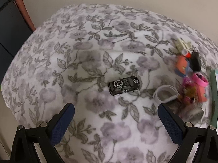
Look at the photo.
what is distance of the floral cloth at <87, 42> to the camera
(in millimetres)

304 mm

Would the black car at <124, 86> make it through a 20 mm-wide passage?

no

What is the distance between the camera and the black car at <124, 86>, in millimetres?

207 mm

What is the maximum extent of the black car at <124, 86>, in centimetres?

7.3 cm

